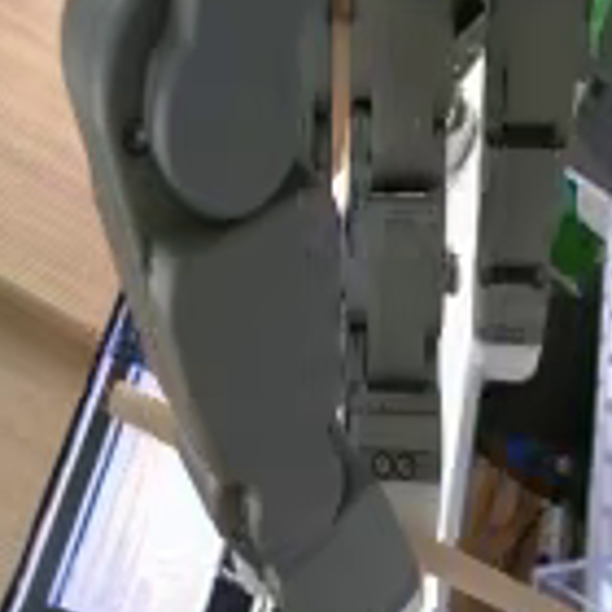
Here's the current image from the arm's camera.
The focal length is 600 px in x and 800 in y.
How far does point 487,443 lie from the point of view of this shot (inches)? Somewhere near 43.7 inches.
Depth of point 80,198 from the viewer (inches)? Approximately 100.6 inches.
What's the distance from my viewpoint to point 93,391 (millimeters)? The depth is 944 millimeters.
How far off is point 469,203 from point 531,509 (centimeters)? About 96.6 centimeters apart.
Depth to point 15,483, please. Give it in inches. It's roughly 95.3 inches from the lens.
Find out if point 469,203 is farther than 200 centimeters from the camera no
